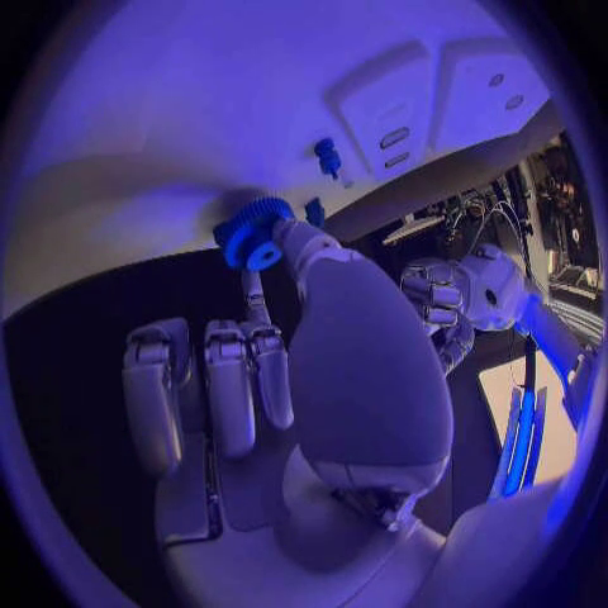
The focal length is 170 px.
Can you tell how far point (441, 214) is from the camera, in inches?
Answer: 42.5in
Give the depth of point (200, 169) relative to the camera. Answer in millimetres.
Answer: 70mm
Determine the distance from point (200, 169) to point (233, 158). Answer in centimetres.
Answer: 1.9cm
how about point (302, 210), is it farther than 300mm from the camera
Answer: No
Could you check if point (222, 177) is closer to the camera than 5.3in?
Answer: Yes
